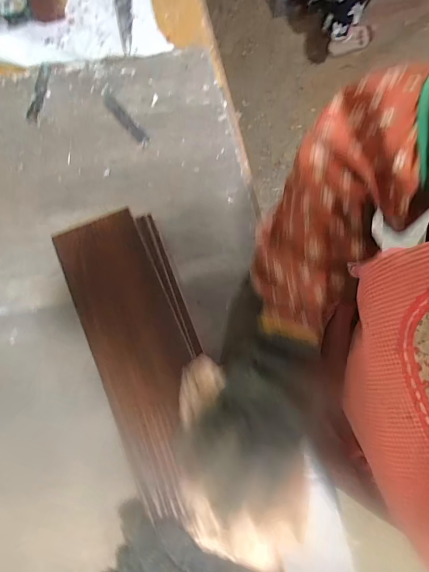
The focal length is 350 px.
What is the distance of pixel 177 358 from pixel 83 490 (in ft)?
0.506

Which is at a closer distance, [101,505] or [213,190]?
[101,505]

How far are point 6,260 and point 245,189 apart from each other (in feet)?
0.935

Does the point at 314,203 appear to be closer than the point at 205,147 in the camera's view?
Yes

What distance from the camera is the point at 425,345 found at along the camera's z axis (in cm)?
20.1

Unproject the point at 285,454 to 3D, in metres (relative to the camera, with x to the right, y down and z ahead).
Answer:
(0.058, 0.137, 0.286)

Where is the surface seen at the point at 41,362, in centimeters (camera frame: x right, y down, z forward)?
(-17.4, 7.7, 35.2)

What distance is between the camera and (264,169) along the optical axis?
4.645ft

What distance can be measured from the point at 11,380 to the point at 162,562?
0.711 feet

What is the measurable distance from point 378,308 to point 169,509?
8.73 inches

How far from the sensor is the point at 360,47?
1.577 meters

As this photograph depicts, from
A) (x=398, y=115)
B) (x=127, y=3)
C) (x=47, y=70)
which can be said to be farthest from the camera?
(x=127, y=3)

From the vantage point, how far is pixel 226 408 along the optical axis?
0.279 metres

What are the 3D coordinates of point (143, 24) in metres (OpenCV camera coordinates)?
(-0.109, -0.403, 0.540)

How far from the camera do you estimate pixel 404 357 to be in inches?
8.35

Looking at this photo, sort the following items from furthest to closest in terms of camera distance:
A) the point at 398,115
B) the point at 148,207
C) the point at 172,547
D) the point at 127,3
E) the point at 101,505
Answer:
the point at 127,3 → the point at 148,207 → the point at 101,505 → the point at 172,547 → the point at 398,115

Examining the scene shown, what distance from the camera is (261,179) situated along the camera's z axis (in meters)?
1.389

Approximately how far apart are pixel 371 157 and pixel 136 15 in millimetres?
500

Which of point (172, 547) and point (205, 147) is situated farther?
point (205, 147)

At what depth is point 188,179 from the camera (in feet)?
1.403

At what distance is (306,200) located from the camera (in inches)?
11.39

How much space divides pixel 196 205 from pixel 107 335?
18.8cm

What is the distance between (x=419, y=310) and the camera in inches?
7.98
